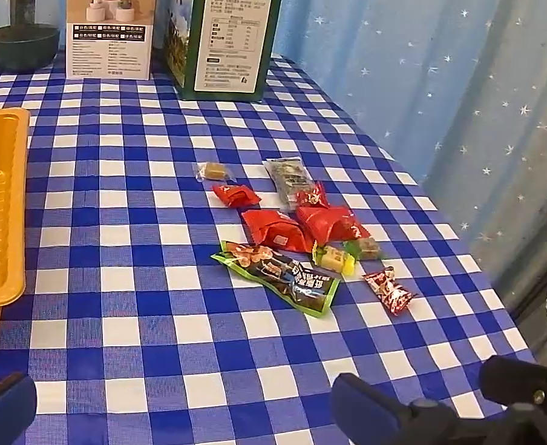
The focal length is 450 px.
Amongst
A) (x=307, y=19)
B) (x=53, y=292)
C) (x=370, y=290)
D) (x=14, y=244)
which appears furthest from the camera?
(x=307, y=19)

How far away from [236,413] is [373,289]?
0.189 m

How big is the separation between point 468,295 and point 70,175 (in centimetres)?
44.8

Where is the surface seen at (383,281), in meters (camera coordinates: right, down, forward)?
(0.107, 0.054, 0.423)

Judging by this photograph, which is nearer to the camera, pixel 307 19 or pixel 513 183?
pixel 307 19

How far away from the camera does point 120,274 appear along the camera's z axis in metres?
0.362

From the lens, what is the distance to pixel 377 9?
898mm

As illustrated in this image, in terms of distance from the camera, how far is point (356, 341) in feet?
1.222

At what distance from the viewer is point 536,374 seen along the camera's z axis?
0.486 ft

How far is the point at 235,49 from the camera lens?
611mm

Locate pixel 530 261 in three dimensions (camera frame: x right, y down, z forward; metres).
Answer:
(0.830, 0.099, 1.268)

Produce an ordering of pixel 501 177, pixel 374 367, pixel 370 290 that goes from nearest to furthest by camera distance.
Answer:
pixel 374 367 < pixel 370 290 < pixel 501 177

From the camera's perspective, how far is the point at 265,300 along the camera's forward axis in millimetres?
384

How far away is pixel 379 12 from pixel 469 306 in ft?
2.323

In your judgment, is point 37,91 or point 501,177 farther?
point 501,177

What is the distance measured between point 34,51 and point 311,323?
1.942 ft

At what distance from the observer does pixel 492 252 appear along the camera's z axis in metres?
1.240

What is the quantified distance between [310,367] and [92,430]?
17.2 cm

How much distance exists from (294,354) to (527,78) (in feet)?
3.219

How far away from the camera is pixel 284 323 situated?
1.207ft

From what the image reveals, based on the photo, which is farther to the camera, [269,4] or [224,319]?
[269,4]

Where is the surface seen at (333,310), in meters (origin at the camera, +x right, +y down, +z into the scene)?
(0.055, 0.077, 0.394)

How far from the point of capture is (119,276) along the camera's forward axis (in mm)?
360
